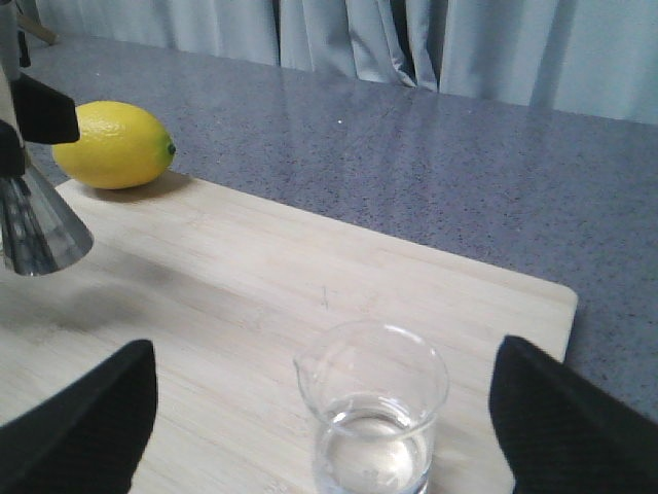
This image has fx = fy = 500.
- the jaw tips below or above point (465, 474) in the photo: above
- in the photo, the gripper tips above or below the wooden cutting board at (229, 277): below
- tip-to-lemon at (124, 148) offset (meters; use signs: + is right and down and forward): [-0.14, 0.00, 0.25]
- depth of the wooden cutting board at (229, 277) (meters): 0.30
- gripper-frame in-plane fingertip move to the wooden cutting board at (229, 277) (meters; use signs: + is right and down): [-0.06, 0.06]
